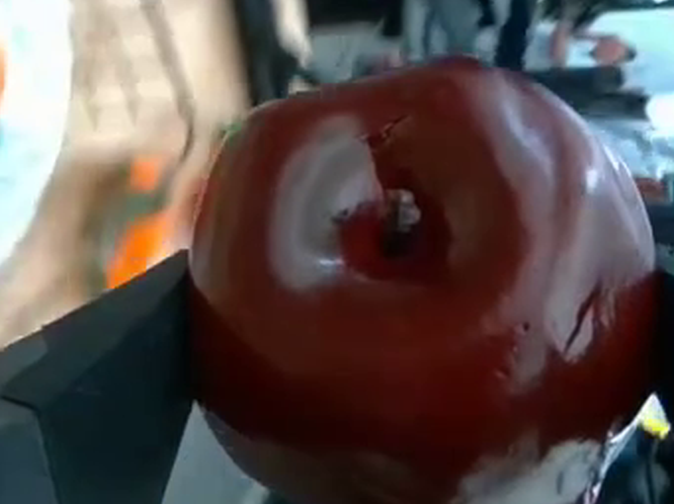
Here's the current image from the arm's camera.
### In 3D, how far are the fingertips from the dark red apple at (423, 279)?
1.1 inches

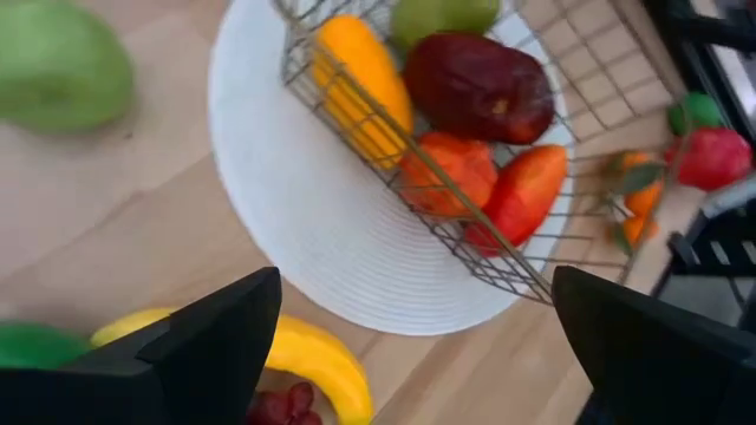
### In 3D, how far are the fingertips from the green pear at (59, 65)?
8.2 inches

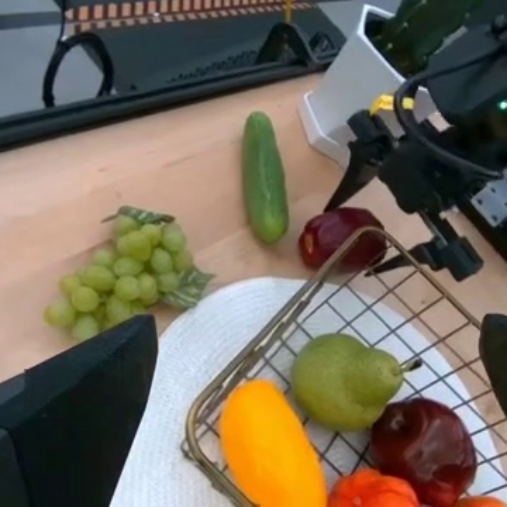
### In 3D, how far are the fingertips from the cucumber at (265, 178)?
14.4 inches

